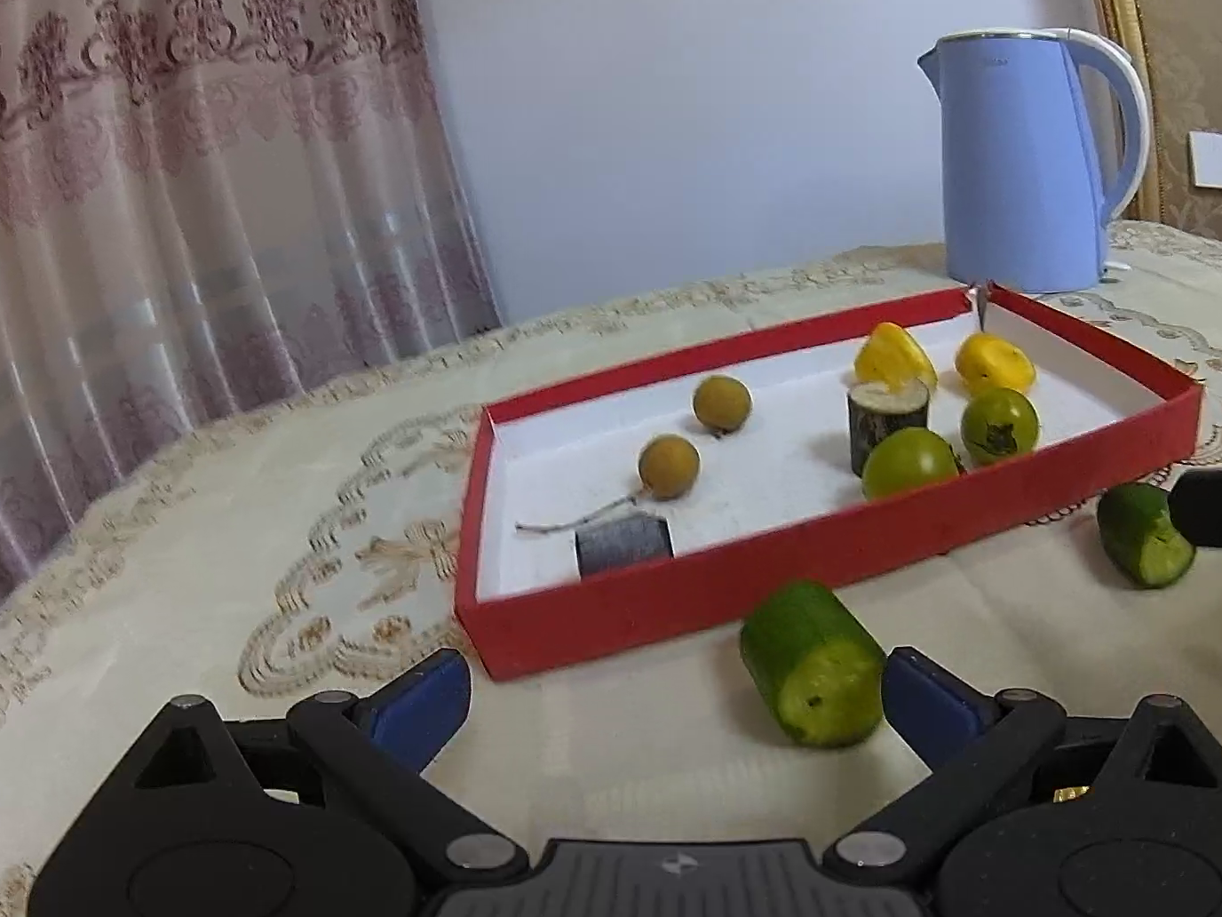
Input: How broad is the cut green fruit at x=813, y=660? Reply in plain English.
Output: roughly 31 mm
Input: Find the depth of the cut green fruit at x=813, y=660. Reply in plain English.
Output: It's roughly 154 mm from the lens.
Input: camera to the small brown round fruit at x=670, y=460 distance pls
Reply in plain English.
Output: It's about 275 mm away.
